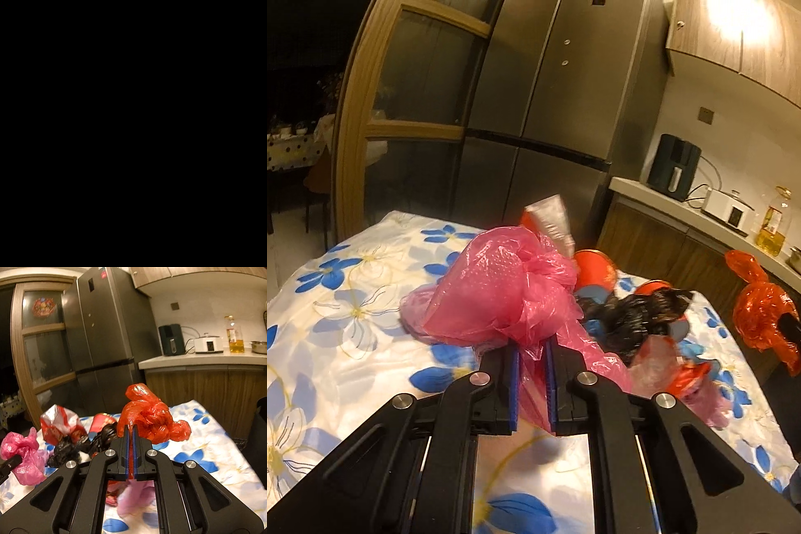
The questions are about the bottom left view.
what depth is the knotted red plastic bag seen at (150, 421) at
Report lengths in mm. Roughly 149 mm
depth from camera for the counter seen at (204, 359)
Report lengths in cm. Roughly 65.1 cm
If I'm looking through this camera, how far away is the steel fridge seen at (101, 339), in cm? Roughly 83.7 cm
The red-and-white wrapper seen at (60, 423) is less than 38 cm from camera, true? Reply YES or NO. YES
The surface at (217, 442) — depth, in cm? Roughly 25.0 cm
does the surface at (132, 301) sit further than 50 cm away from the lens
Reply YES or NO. YES
